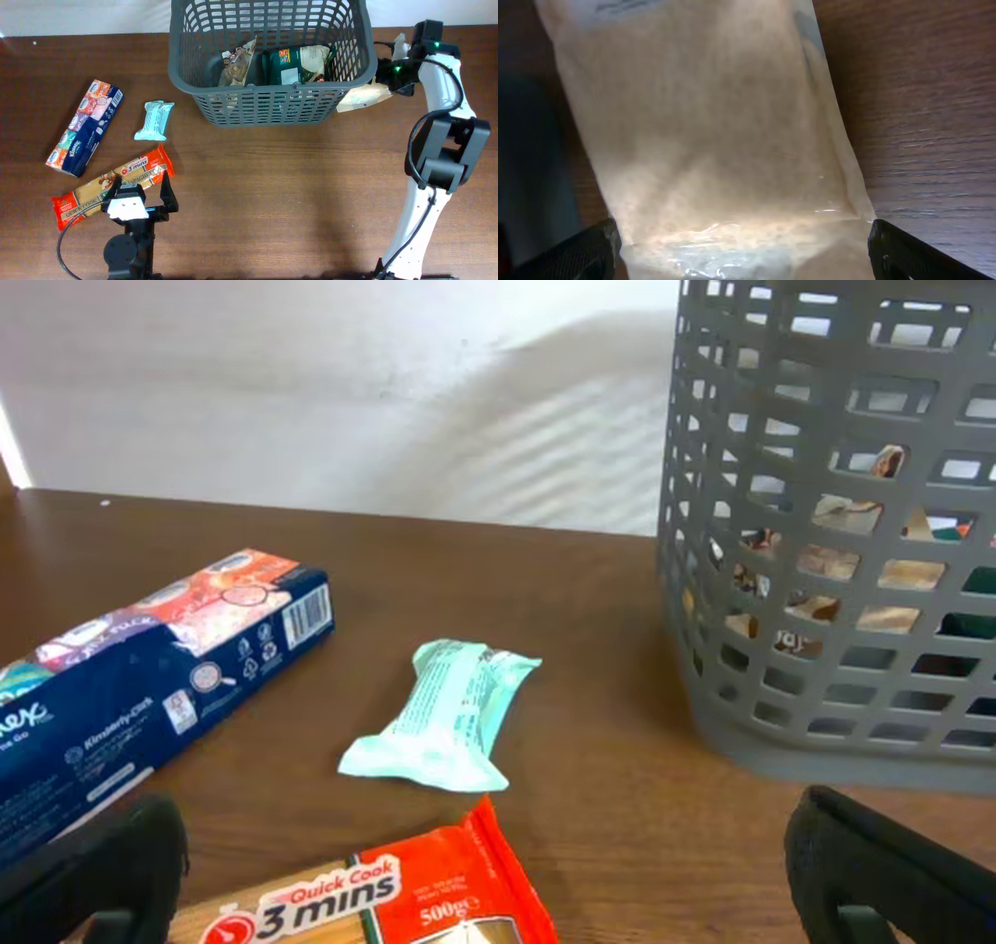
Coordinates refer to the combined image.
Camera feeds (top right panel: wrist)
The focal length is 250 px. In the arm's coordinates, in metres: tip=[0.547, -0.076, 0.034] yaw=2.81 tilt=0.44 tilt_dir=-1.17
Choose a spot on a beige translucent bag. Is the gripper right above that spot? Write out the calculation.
Beige translucent bag: pixel (708, 140)
Going straight down, the gripper lands at: (760, 208)
Offset right in the picture ≈ -0.025 m
Offset up in the picture ≈ 0.032 m
Picture right, in the arm's axes = (cos(yaw), sin(yaw)) = (cos(2.81), sin(2.81)) = (-0.946, 0.326)
Picture up, in the arm's axes = (-sin(yaw), cos(yaw)) = (-0.326, -0.946)
Move = offset right × picture right + offset up × picture up = -0.025 × (-0.946, 0.326) + 0.032 × (-0.326, -0.946) = (0.013, -0.038) m
Target = tip + move = (0.547, -0.076) + (0.013, -0.038) = (0.560, -0.114) m
Distance to move = √(0.013² + (-0.038)²) = 0.040 m
Lined up (within 0.02 m)? 0.040 ≥ 0.02, so no
